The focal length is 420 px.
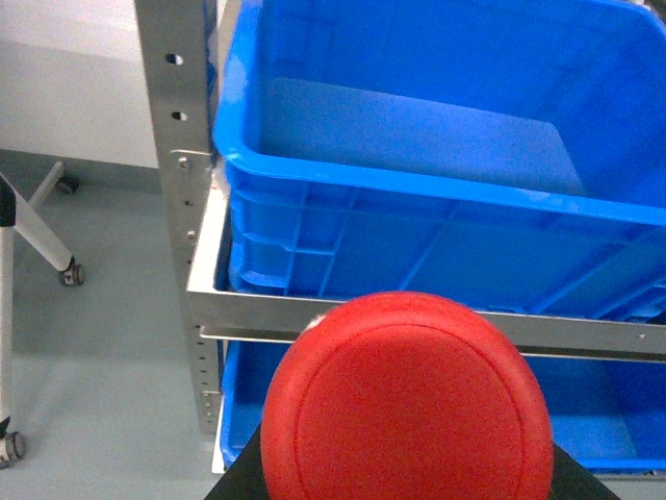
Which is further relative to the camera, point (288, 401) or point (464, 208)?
point (464, 208)

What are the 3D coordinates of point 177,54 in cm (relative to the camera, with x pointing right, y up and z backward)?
(-12.3, 15.8, -31.7)

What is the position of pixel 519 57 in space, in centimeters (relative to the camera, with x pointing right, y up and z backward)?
(21.2, 24.2, -49.2)

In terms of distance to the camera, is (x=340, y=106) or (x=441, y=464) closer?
(x=441, y=464)

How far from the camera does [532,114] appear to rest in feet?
1.84

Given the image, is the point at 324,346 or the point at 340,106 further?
the point at 340,106

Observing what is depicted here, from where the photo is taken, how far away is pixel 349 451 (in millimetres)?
64

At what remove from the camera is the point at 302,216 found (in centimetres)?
25.7

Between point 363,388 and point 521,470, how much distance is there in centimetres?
2.7

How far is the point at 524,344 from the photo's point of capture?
422mm

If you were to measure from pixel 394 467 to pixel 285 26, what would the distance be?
483 mm

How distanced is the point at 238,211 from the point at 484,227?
157 millimetres

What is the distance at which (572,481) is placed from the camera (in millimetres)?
66

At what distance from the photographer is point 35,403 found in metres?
0.95

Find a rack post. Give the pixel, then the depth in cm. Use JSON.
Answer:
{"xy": [177, 177], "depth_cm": 40.3}

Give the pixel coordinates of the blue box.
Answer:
(415, 177)

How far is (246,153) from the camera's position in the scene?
22.2cm

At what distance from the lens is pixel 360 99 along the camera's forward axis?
513mm

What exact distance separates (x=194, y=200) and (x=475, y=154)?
33.1 cm
